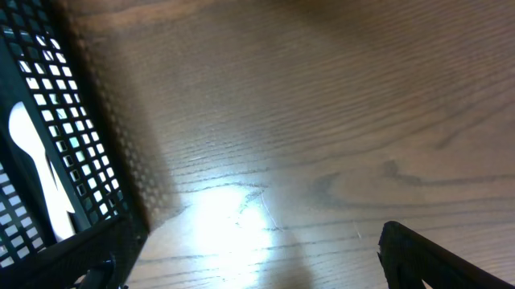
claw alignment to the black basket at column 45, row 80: left by 163 millimetres, then up by 32 millimetres
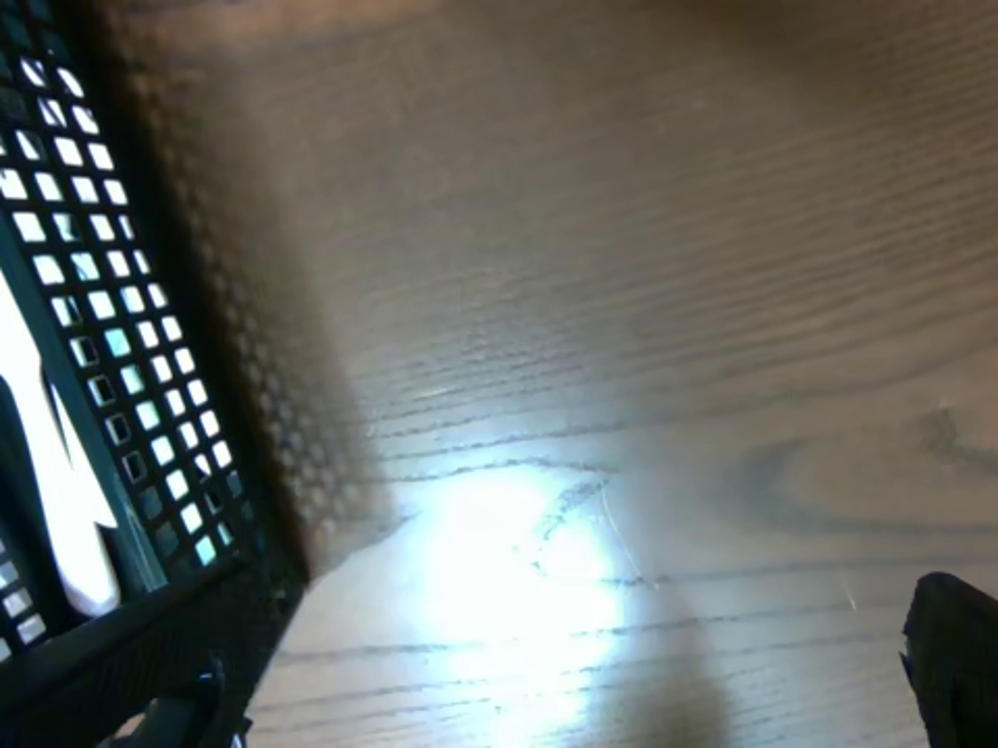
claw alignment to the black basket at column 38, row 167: left by 160 millimetres, then up by 44 millimetres
